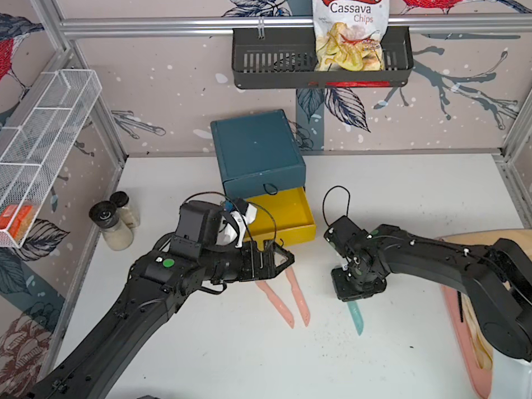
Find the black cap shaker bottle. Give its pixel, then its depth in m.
(117, 236), 0.985 m
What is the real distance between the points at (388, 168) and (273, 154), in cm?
43.3
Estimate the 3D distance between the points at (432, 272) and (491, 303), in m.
0.108
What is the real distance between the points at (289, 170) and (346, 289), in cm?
28.1
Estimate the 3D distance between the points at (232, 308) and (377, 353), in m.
0.329
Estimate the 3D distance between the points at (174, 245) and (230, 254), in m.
0.100
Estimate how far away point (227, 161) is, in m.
0.909
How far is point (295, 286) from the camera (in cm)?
95.1
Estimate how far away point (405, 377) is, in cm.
82.8
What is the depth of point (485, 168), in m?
1.209
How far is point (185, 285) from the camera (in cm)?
56.0
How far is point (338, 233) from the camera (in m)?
0.787
